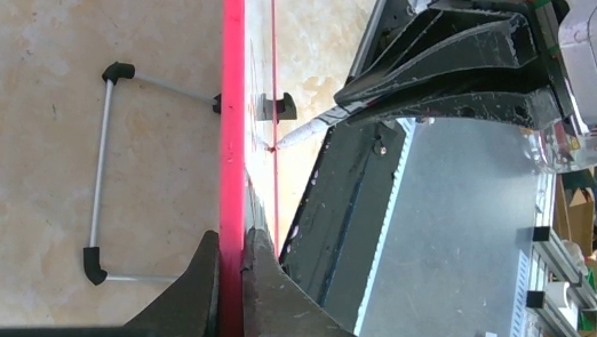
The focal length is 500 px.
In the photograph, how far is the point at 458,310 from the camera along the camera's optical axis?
2.197ft

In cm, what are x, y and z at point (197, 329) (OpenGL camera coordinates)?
(-1.6, -2.5, -7.4)

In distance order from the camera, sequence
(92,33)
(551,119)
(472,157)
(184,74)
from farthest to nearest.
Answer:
(472,157)
(184,74)
(92,33)
(551,119)

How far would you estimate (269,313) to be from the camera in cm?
8.3

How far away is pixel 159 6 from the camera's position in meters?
0.388

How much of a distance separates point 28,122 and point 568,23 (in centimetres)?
28.8

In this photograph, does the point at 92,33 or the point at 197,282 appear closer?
the point at 197,282

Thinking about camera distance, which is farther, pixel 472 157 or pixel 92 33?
pixel 472 157

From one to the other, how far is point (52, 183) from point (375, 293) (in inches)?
14.25

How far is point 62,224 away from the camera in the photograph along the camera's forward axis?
0.992 feet

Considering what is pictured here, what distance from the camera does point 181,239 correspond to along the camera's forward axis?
1.214 feet

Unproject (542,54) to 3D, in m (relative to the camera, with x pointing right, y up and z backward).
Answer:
(0.108, 0.051, -0.237)

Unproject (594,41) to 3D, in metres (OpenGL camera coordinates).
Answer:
(0.099, 0.043, -0.182)

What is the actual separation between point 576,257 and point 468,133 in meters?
0.373

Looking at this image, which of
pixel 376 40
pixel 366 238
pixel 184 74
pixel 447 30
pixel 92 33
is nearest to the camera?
pixel 447 30

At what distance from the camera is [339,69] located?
563 millimetres

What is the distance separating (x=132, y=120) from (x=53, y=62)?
0.222ft

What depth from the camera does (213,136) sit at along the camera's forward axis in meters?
0.410

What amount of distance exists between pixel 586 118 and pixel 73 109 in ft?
0.941

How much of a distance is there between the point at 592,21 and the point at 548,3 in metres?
0.054

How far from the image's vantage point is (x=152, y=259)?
0.349 m

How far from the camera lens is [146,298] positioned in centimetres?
34.0

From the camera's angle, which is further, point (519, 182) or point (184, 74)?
point (519, 182)
